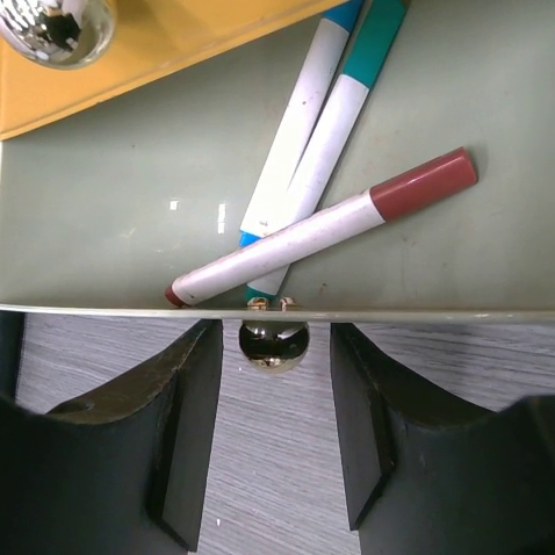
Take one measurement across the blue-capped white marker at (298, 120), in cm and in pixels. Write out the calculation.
Physical size: about 1.3 cm
Endpoints: (284, 115), (313, 126)
Size in the image = sqrt((313 - 284)^2 + (126 - 115)^2) = 31 px
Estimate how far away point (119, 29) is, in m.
0.102
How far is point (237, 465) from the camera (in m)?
0.222
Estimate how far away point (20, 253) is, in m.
0.176
